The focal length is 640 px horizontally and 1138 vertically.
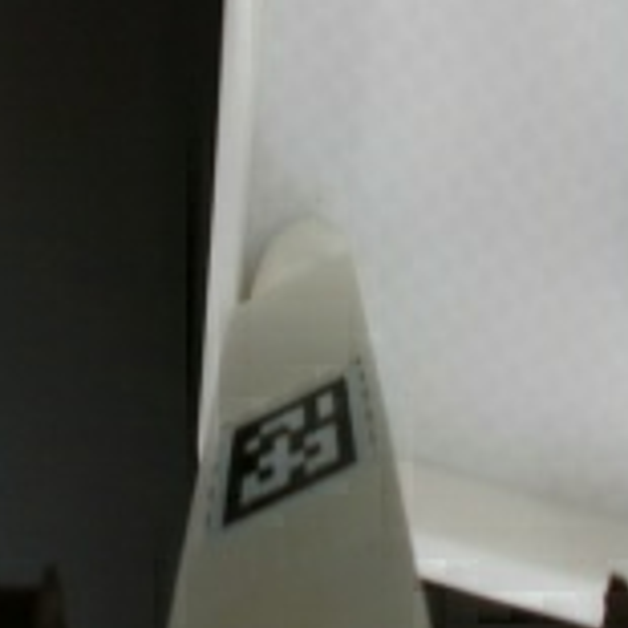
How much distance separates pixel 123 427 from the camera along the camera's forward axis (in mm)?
189

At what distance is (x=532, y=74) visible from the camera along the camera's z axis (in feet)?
0.564

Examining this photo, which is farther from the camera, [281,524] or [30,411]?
[30,411]

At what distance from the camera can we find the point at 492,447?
18.9cm

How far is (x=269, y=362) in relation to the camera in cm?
11.9

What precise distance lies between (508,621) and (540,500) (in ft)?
0.080

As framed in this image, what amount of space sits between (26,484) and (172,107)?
3.14 inches

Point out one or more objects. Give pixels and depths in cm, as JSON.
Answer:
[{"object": "leg", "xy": [297, 455], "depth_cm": 9.5}]

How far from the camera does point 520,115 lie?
0.570ft

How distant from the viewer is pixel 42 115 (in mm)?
173

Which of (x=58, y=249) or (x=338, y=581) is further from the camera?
(x=58, y=249)

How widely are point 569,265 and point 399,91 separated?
55 mm

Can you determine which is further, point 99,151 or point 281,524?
point 99,151

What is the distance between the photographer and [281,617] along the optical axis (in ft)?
0.241

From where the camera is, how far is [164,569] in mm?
197

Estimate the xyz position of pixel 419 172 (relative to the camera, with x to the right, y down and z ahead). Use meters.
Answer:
(0.029, -0.022, 0.176)

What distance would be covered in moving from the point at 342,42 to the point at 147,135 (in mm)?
55

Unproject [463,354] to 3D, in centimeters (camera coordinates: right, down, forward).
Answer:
(4.3, 0.6, 18.5)
